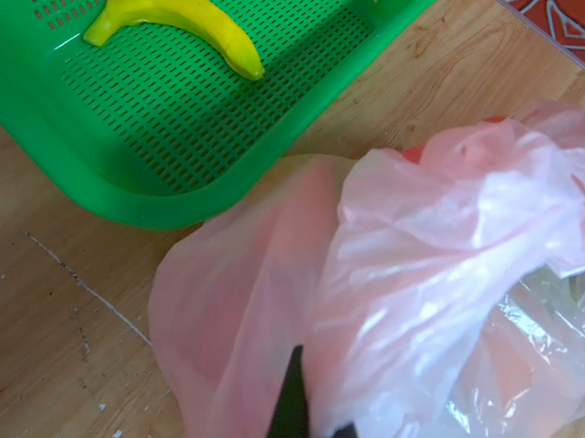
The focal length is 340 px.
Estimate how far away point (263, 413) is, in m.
0.11
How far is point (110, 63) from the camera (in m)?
0.31
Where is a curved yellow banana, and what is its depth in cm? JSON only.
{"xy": [159, 2], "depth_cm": 30.8}
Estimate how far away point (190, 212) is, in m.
0.18
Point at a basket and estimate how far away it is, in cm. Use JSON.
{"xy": [149, 132], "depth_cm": 28.8}
